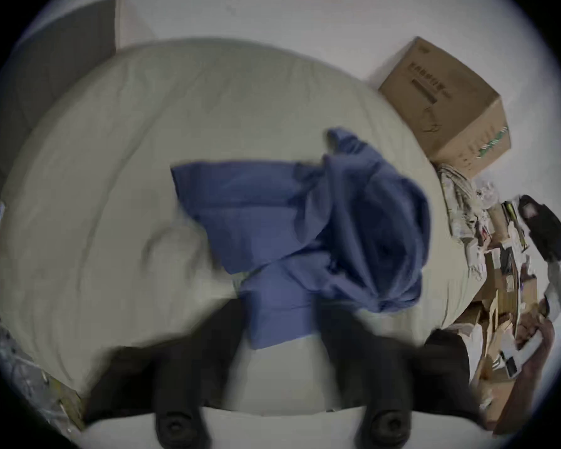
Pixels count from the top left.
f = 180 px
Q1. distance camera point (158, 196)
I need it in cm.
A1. Around 17.6 centimetres.

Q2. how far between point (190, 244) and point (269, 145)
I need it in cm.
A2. Around 18.6 centimetres.

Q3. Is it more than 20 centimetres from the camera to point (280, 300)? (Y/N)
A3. N.

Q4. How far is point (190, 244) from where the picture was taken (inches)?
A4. Around 6.8 inches.

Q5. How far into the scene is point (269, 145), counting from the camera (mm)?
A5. Around 260 millimetres.

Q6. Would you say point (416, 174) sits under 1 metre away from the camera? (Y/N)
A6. Y.

